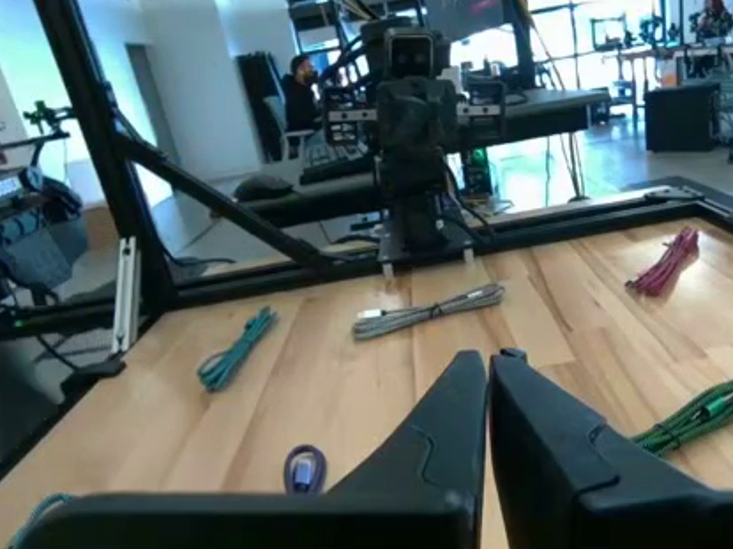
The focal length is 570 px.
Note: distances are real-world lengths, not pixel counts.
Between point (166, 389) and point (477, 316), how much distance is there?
30.6 cm

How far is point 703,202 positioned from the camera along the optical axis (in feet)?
2.302

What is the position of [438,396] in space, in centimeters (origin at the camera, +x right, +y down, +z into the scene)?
(1.1, 1.8, 8.3)

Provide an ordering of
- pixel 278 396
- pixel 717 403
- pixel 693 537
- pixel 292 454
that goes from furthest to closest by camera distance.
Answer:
pixel 278 396 → pixel 292 454 → pixel 717 403 → pixel 693 537

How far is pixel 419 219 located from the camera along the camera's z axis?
0.741 m

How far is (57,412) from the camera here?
1.869 feet

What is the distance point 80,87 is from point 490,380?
731mm

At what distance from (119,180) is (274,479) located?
479mm

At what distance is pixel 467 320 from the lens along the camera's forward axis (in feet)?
1.857

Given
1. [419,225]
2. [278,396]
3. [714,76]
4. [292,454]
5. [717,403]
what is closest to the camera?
[717,403]

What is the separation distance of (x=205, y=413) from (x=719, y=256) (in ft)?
1.761

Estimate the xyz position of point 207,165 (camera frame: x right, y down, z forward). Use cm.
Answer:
(-152.0, -106.6, 578.7)

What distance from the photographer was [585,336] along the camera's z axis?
1.583 ft

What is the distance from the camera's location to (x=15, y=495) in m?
0.453

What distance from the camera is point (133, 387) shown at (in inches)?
23.04

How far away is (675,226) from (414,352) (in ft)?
1.324

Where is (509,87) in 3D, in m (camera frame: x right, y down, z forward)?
(0.362, -0.473, 1.411)

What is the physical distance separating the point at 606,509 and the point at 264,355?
556 millimetres

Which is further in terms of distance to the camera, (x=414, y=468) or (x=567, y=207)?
(x=567, y=207)

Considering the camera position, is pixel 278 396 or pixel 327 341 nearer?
pixel 278 396

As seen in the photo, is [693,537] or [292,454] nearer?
[693,537]

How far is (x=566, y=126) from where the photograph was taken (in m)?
1.047

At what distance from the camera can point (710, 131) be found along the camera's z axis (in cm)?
417.6
